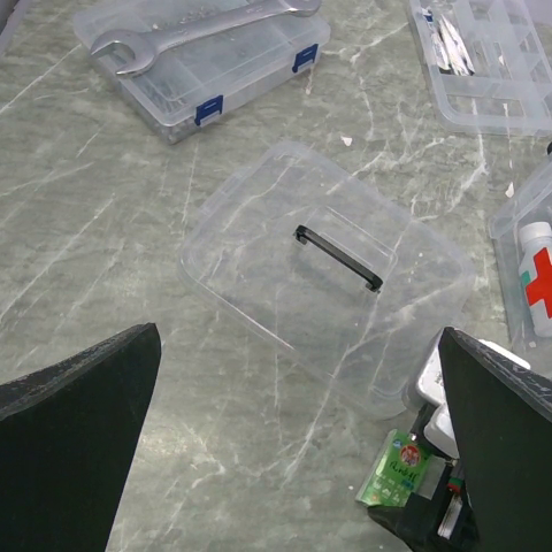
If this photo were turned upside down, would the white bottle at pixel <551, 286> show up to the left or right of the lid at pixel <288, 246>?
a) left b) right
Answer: a)
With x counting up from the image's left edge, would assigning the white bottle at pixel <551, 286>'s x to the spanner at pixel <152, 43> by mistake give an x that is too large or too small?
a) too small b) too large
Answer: b)
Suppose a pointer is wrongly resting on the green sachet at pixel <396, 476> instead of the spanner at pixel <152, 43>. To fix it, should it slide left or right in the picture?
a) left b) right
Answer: a)
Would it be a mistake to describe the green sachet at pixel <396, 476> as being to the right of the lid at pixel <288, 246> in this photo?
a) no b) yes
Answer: a)
